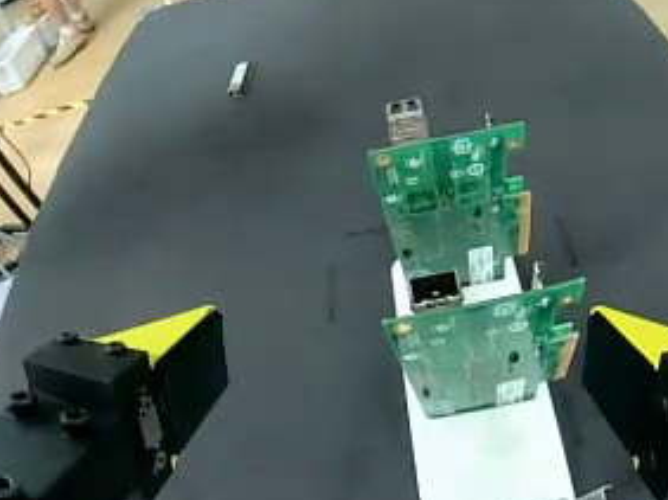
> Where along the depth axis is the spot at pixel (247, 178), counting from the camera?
It's 0.428 m away.
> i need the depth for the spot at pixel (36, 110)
2.301 m or so.
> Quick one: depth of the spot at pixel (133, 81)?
Approximately 0.582 m.
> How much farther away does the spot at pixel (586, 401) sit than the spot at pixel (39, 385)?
By about 0.181 m.
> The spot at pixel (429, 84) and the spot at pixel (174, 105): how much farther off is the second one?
0.088 m, approximately.
